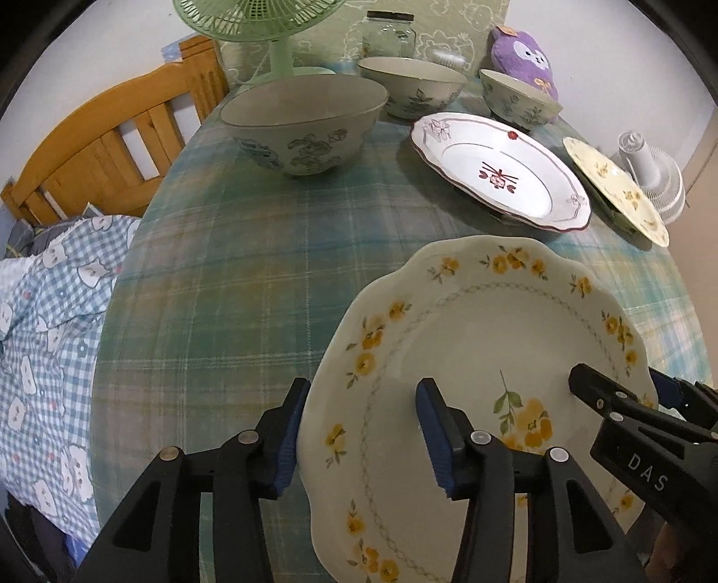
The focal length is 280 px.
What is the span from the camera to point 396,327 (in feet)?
0.403

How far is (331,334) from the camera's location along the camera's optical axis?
0.146m

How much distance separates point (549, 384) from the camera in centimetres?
12.7

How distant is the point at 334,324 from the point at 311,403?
5.9 cm

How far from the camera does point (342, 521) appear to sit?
0.267 feet

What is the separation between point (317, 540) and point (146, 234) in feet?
0.816

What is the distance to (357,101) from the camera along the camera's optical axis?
17.5 centimetres

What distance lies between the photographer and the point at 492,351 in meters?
0.134

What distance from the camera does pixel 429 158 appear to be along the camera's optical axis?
0.171 metres

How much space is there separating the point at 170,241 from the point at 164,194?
78mm

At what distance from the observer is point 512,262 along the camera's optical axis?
0.137m

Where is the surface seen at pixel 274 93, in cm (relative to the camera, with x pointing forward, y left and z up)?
(17.4, 7.6, 19.1)

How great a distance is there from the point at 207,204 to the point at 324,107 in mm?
131

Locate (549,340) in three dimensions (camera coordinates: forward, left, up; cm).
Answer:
(13.6, -11.1, -1.6)

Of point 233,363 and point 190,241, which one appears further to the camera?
point 190,241

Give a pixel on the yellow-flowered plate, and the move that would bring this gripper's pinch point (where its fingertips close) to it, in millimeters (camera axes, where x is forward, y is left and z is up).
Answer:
(485, 359), offset (2, -65, 11)

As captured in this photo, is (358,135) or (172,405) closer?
(172,405)
